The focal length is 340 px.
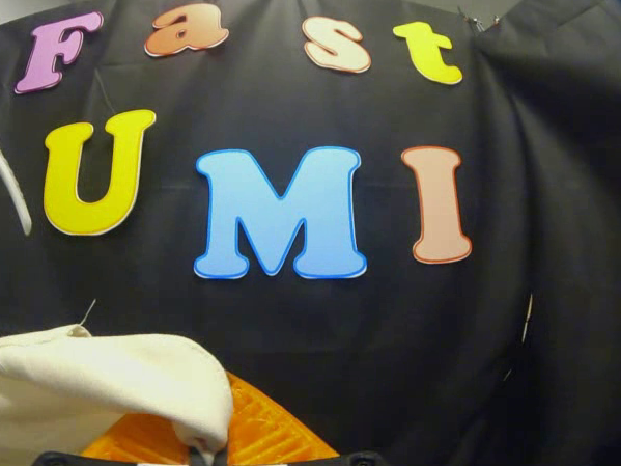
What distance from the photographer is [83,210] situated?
0.568 m

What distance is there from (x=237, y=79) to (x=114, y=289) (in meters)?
0.595

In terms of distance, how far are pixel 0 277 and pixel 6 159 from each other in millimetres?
341

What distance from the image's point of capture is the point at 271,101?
27.09 inches

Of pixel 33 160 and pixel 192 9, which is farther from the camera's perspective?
pixel 192 9

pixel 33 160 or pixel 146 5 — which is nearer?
pixel 33 160

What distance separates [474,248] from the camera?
746 millimetres

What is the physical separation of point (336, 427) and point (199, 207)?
64.0 cm

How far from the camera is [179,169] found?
626mm

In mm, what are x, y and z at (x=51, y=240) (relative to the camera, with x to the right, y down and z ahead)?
(-537, 19, 540)

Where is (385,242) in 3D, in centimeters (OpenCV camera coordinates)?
(16.2, 2.2, 69.9)

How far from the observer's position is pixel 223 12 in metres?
0.707

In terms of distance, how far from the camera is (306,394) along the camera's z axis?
633 mm

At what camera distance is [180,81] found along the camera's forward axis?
0.654 m

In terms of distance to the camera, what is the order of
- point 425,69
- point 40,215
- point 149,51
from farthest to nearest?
1. point 425,69
2. point 149,51
3. point 40,215

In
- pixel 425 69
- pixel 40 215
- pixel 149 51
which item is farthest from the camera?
pixel 425 69

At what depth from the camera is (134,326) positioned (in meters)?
0.563

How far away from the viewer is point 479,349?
73.2 cm

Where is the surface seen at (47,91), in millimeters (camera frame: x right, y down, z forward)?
(-644, -432, 579)

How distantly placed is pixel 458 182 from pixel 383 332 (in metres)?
0.434

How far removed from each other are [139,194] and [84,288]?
252 millimetres

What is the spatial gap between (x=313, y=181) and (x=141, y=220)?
1.193 ft
